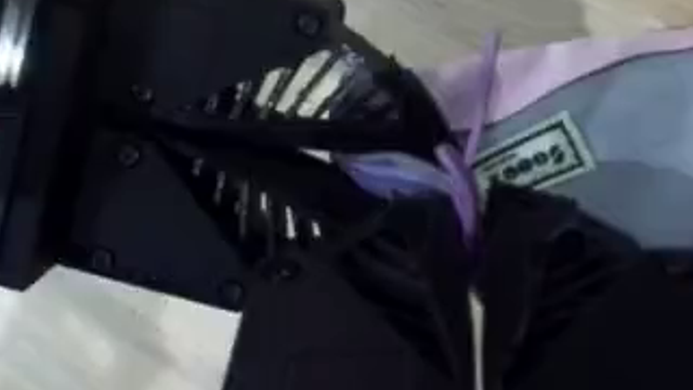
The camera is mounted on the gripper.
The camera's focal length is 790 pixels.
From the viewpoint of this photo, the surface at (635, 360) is 0.14 meters away.
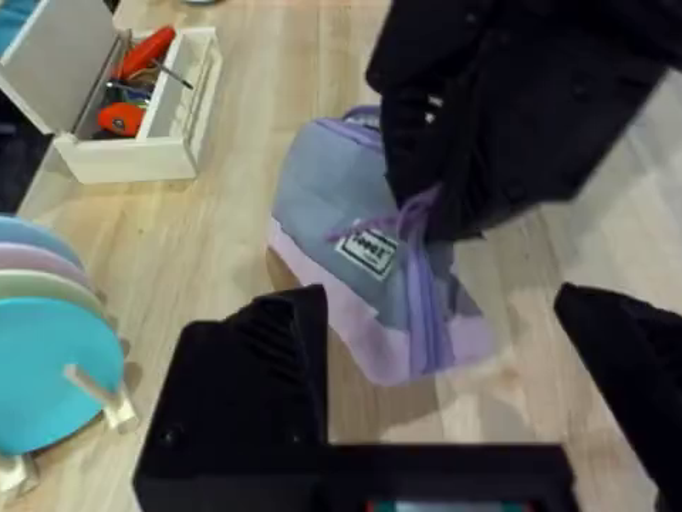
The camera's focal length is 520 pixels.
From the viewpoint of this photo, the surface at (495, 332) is 0.35 meters away.
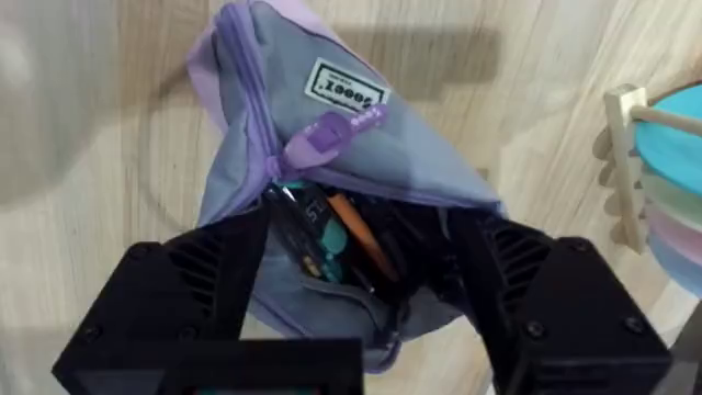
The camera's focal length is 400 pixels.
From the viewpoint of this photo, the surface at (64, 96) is 0.23 meters away.
